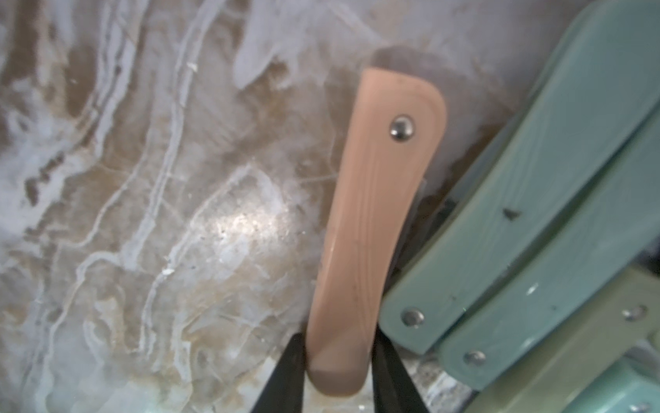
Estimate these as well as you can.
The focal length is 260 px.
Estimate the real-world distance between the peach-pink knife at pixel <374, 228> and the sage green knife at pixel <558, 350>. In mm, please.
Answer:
Roughly 68 mm.
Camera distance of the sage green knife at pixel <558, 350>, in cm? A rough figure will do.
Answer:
8 cm.
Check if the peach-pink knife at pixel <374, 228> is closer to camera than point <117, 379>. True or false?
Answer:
True.
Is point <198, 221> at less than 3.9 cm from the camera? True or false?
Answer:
False.
